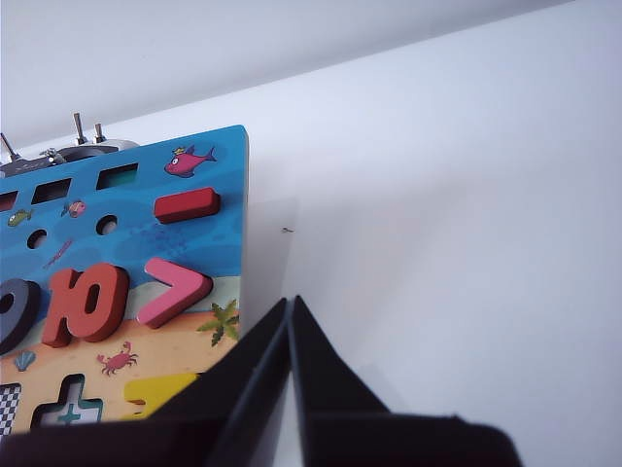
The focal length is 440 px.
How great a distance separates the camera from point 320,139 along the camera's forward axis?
354mm

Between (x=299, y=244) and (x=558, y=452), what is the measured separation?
16.9 centimetres

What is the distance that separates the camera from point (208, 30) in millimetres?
414

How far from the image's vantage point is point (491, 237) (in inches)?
10.01

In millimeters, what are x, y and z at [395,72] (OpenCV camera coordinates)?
(70, -143, 396)

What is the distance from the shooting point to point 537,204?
26.4 cm

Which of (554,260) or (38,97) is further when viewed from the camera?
(38,97)

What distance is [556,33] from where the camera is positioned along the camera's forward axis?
372 millimetres

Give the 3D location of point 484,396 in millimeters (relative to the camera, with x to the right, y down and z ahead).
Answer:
(72, 71, 191)

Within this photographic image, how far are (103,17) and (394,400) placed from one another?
0.417m

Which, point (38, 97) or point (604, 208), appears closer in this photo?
point (604, 208)

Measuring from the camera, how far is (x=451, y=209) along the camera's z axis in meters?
0.273

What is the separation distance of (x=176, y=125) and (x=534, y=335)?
1.182 feet

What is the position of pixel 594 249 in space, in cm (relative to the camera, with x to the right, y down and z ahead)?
(15.0, 0.9, 24.0)

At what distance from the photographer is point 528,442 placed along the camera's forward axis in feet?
0.583

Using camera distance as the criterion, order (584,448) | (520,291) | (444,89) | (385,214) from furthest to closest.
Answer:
(444,89) → (385,214) → (520,291) → (584,448)

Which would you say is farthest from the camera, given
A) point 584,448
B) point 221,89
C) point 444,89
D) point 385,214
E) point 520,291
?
point 221,89

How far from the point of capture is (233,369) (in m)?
0.084

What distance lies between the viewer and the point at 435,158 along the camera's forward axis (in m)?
0.306

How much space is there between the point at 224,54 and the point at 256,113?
0.072 metres

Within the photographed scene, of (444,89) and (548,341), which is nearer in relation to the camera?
(548,341)

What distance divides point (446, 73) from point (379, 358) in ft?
0.867

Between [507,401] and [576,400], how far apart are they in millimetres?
28
